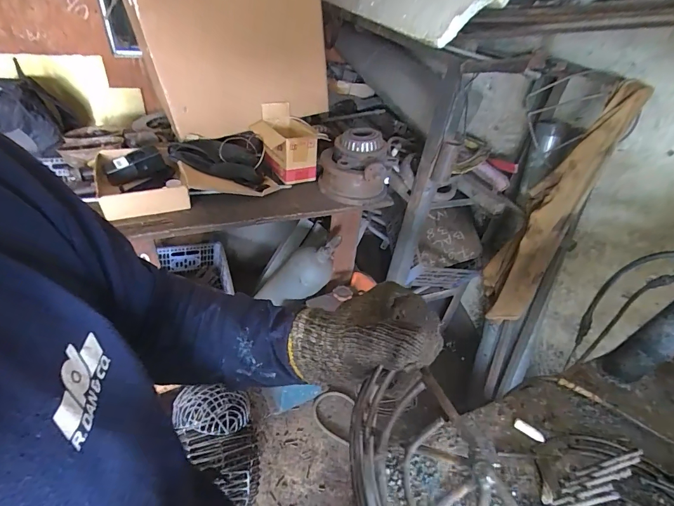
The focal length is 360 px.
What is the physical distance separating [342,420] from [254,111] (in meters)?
1.273

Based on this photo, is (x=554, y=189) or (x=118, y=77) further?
(x=118, y=77)

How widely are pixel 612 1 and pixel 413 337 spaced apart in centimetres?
91.1

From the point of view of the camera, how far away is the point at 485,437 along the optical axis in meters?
0.469

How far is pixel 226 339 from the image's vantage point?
0.323m

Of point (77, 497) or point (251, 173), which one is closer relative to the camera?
point (77, 497)

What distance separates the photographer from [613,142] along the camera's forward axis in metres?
0.839

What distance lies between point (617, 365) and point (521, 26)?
2.546 ft

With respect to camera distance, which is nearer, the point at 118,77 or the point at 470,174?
the point at 470,174

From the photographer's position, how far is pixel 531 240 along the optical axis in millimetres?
999

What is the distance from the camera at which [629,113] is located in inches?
32.03

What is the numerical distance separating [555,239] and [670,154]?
0.304 m

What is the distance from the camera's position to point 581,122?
1.097 m

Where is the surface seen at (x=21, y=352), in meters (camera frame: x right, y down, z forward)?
(-0.144, 0.045, 0.161)

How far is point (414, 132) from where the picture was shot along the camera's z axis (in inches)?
54.62

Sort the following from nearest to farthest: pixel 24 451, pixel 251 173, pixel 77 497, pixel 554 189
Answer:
pixel 24 451 < pixel 77 497 < pixel 554 189 < pixel 251 173

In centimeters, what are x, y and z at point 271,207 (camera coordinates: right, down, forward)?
(-18.8, -13.1, 102.9)

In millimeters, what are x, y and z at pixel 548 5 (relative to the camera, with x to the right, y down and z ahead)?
(465, -547, 810)

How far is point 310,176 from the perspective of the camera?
117.8 cm

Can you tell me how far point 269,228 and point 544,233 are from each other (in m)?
1.217

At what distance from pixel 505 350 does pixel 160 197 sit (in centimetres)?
119.0

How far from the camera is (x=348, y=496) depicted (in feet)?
3.827

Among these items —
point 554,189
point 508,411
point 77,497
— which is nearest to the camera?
point 77,497
